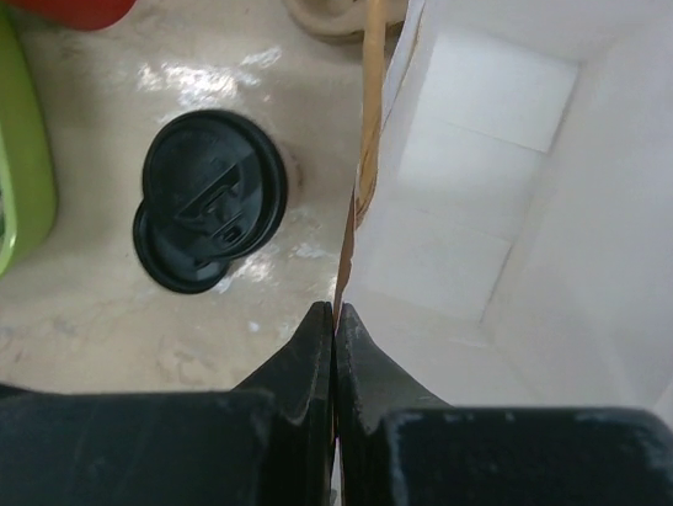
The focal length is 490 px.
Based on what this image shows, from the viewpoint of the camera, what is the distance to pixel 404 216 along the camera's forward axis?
0.382m

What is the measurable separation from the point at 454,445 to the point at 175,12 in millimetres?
423

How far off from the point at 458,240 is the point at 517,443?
0.360m

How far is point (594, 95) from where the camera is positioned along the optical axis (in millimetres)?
317

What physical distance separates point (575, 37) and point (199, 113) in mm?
243

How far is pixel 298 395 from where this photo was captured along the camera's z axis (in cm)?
7.7

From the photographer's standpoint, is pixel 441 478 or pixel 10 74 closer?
pixel 441 478

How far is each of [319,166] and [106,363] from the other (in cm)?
27.0

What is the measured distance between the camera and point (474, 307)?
0.391 metres

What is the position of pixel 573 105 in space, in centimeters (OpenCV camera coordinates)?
(16.7, -10.4, 33.8)

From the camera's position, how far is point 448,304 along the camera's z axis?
1.289ft

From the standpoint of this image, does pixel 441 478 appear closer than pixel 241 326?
Yes

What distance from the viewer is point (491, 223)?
37.5 cm

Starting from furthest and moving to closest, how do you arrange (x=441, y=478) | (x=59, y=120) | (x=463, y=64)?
(x=59, y=120), (x=463, y=64), (x=441, y=478)

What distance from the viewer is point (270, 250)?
0.404 metres

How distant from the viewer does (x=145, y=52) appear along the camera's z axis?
0.387 meters

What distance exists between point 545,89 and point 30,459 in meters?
0.382

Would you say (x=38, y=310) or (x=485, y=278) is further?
(x=38, y=310)

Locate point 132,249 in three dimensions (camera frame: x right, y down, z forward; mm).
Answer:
(-178, -3, 421)

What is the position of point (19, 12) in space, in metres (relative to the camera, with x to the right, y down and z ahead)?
(-0.261, -0.197, 0.395)

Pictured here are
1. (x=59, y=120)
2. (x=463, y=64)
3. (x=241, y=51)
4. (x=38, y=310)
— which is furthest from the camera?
(x=38, y=310)

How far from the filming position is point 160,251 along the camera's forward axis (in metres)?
0.410

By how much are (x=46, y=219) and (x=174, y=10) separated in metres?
0.197
